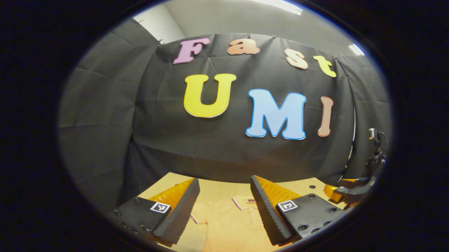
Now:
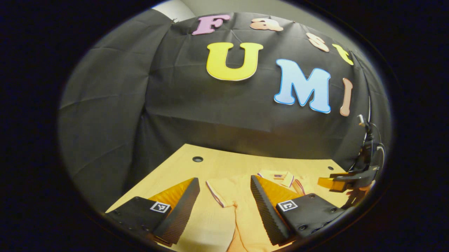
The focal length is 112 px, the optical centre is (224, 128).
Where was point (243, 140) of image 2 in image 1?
[220, 171]
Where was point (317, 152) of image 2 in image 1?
[299, 175]
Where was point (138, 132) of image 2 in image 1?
[127, 159]
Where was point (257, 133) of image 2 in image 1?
[232, 164]
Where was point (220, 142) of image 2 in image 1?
[199, 173]
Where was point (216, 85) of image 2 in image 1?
[193, 120]
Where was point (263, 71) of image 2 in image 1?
[236, 104]
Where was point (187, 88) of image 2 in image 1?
[168, 122]
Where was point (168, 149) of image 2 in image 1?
[155, 176]
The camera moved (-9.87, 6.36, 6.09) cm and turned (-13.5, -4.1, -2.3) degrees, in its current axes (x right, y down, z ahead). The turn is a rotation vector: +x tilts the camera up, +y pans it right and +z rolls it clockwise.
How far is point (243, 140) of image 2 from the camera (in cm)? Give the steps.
Match in image 1: (220, 171)
Lens distortion: too large to triangulate
Depth by eye: about 64.9 cm
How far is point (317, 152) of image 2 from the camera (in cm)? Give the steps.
Match in image 1: (299, 175)
Lens distortion: too large to triangulate
Depth by eye: about 59.1 cm
